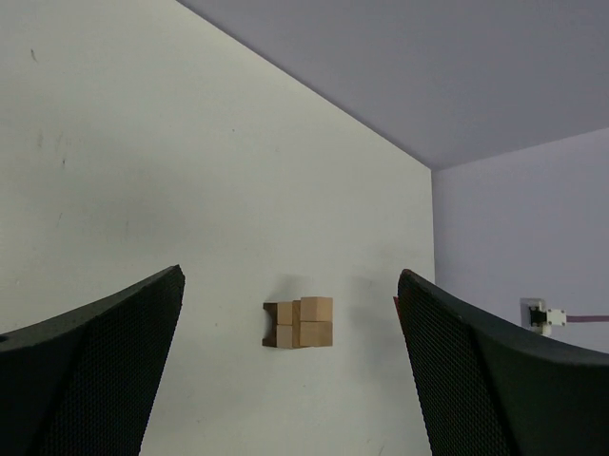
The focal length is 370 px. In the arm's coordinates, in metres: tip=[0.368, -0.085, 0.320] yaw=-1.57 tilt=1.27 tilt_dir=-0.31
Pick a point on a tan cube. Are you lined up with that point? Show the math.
Tan cube: at (316, 309)
Going straight down, the gripper lands at: (77, 303)
Error right in the image ≈ 0.238 m
Error up in the image ≈ 0.004 m
Image right, in the arm's axes = (cos(yaw), sin(yaw)) = (cos(-1.57), sin(-1.57)) = (0.001, -1.000)
Image up, in the arm's axes = (-sin(yaw), cos(yaw)) = (1.000, 0.001)
Move = error right · image right + error up · image up = 0.238 · (0.001, -1.000) + 0.004 · (1.000, 0.001) = (0.004, -0.238) m
New position = tip + move = (0.368, -0.085) + (0.004, -0.238) = (0.372, -0.323) m
Length of the move = √(0.004² + (-0.238)²) = 0.238 m
Lined up (within 0.02 m)? 0.238 ≥ 0.02, so no
